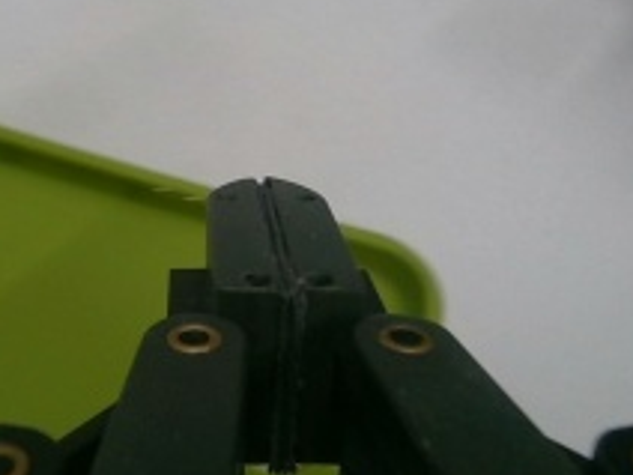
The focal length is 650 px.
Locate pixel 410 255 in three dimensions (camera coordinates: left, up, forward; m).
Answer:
(-0.022, -0.004, 0.168)

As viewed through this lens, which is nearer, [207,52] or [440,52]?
[207,52]

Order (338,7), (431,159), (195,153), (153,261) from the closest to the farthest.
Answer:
(153,261) → (195,153) → (431,159) → (338,7)

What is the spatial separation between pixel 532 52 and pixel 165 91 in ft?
0.415

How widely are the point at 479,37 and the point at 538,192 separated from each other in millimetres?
64

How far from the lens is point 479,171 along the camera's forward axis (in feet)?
0.635

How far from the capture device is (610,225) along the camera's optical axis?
195mm

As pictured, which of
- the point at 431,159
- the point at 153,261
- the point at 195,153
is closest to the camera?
the point at 153,261

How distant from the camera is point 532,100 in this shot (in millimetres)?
217

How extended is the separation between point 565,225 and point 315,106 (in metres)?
0.075

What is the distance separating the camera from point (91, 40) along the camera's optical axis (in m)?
0.183

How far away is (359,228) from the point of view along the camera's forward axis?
17.1 centimetres

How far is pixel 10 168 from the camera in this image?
15.1 centimetres

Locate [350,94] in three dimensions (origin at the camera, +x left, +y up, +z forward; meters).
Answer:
(-0.009, 0.043, 0.198)

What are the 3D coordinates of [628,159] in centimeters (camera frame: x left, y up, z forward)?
(-9.1, 2.4, 21.1)

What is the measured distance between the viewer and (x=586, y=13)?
0.250 m

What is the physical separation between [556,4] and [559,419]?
0.519 feet

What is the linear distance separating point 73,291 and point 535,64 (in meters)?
0.168

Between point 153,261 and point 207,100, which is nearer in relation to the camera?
point 153,261

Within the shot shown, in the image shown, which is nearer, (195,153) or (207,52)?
(195,153)

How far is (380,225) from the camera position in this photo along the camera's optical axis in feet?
0.571

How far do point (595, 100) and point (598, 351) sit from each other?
91mm

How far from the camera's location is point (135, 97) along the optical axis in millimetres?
176
